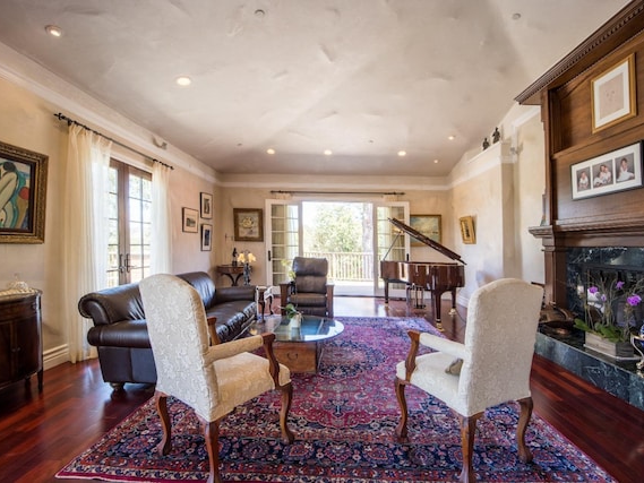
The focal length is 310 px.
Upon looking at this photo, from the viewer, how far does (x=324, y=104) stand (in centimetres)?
458

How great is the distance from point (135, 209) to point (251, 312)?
2.29m

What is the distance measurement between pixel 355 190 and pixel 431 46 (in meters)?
3.96

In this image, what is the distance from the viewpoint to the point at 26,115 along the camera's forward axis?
2957mm

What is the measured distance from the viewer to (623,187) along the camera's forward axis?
2.64m

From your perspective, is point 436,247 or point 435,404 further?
point 436,247

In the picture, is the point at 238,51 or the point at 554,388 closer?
the point at 554,388

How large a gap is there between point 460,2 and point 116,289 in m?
4.29

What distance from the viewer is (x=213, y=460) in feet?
5.06

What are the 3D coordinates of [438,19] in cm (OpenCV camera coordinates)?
(120, -228, 312)

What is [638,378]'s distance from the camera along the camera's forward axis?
7.18 ft

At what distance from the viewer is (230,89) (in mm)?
3980

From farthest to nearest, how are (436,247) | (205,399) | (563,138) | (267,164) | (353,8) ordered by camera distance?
(267,164) > (436,247) > (563,138) > (353,8) > (205,399)

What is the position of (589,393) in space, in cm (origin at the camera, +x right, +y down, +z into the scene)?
(223, 127, 248)

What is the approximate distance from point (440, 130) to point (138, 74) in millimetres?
4473

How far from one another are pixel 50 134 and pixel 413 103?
4419mm

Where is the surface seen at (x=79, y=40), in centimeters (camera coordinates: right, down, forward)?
(-218, -182, 287)

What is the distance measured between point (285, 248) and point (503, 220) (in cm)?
451

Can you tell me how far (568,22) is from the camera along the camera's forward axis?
9.83 ft

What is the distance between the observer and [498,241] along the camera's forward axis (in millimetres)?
5044

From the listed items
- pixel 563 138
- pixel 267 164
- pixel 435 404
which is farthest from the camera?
pixel 267 164

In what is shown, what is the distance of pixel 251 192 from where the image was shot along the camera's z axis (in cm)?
734
